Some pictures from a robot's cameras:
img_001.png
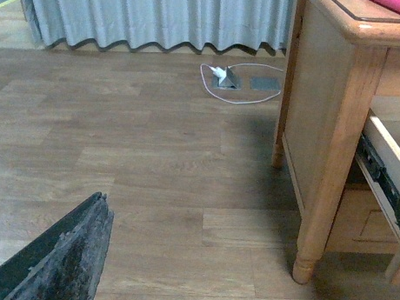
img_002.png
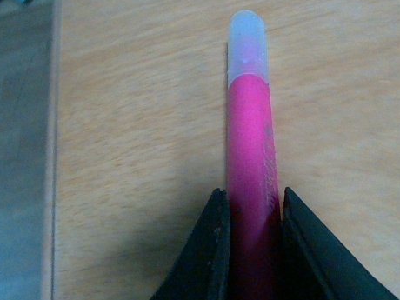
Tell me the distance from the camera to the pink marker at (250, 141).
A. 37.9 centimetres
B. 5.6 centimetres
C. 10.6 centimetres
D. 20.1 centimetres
C
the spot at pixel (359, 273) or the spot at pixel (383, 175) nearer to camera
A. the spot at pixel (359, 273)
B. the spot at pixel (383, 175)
A
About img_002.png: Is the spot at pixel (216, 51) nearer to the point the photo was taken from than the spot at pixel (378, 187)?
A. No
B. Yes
A
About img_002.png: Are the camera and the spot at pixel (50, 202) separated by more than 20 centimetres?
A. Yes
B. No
B
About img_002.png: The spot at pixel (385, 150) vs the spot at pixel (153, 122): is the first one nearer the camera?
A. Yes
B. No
A
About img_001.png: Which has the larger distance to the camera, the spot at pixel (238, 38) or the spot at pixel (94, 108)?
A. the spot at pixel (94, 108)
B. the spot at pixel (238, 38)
B
